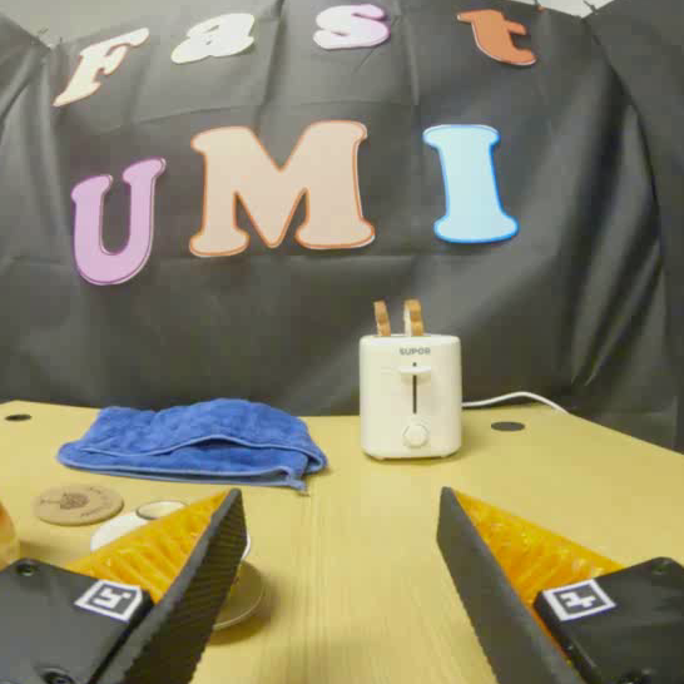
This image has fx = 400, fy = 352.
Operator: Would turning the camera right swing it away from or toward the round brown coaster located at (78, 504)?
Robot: Away from
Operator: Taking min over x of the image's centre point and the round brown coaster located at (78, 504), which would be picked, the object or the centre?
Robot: The object
